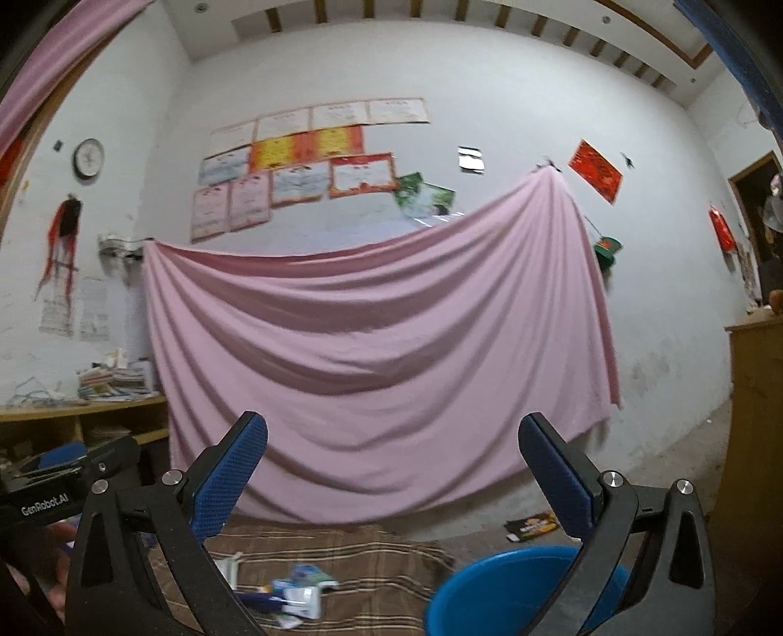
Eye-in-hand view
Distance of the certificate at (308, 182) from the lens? 112.5 cm.
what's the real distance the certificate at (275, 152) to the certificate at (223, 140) 36.7 cm.
